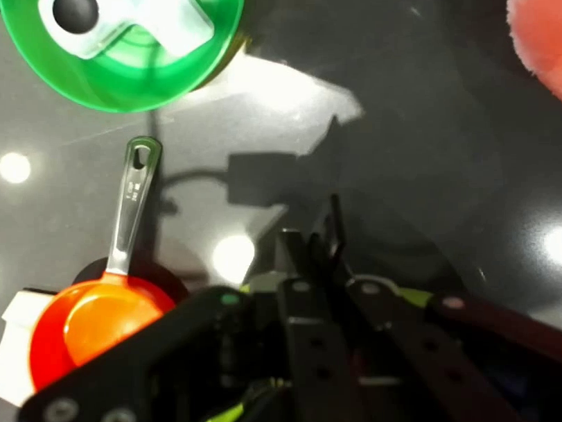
does the camera sit more than 2 inches from pixel (180, 393)
=> yes
Checking: how far is pixel (12, 73) from my camera right now? No need to be exact. Say it as you would aloud.
=> eleven inches
Work out how far pixel (348, 153) is from pixel (98, 300). No need to be exact. Say it as you would aloud.
=> seven inches
Given pixel (371, 175) and pixel (309, 411), return the one farther from the camera.
=> pixel (371, 175)
What depth does the camera see pixel (362, 237) at? No need to be exact. Say it as you would aloud.
=> twelve inches
For this image, determine the depth of pixel (98, 300). No need to be exact. Say it as you would aloud.
=> thirteen inches
the camera and pixel (348, 153) more than 5 inches apart?
=> yes
Pixel (362, 237) to pixel (12, 73), how far? No need to be exact. Say it as you would aloud.
=> nine inches
